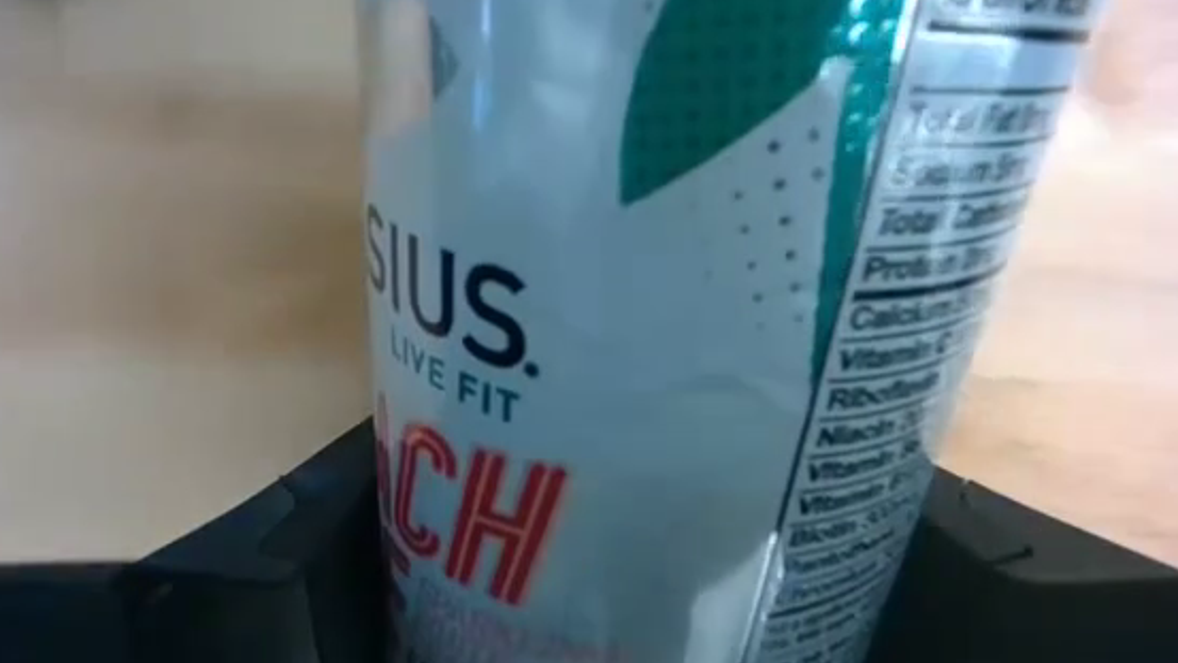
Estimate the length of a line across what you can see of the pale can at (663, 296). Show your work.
Real span ~ 4.6 cm
Opposite edges: (369, 296), (989, 296)
Apparent span = 989 - 369 = 620 px
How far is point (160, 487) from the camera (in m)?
0.125
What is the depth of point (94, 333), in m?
0.117
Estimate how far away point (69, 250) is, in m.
0.113
